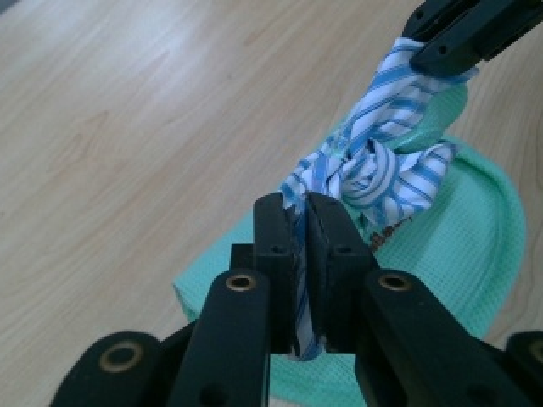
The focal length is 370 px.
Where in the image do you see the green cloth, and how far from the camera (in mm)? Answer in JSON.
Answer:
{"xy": [457, 246], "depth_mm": 200}

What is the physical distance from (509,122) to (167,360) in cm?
25.3

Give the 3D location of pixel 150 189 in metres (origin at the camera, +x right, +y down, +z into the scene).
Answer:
(-0.079, -0.009, 0.236)

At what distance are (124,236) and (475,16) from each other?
0.667ft

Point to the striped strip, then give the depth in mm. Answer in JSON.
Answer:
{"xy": [370, 160], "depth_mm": 131}

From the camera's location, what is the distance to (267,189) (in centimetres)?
22.8

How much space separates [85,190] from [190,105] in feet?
0.307

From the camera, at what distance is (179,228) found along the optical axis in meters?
0.222

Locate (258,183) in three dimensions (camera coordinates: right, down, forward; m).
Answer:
(-0.008, -0.012, 0.231)

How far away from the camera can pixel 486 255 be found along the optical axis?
0.197 meters

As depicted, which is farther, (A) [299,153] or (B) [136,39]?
(B) [136,39]

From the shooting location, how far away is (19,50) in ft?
1.022

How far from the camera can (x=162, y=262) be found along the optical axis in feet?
0.697

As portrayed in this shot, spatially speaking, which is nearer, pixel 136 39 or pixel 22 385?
pixel 22 385

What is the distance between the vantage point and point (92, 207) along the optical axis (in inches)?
9.18

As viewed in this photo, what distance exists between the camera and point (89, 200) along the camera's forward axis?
23.6 centimetres

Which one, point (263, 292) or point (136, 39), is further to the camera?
point (136, 39)

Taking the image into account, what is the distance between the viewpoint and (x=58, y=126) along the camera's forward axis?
26.8 cm

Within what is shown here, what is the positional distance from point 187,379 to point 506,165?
0.764 feet
